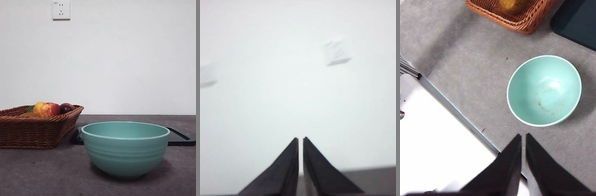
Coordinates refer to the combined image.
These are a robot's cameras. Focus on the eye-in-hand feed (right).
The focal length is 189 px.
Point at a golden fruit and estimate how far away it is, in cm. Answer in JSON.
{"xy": [514, 1], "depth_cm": 39.9}
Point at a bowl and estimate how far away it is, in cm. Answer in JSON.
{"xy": [544, 90], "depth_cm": 35.3}
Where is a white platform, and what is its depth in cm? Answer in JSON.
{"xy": [426, 141], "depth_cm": 40.5}
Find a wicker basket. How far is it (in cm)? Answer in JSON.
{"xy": [510, 16], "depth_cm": 43.9}
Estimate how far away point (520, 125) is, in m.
0.350
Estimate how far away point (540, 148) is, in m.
0.099
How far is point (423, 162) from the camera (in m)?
0.390
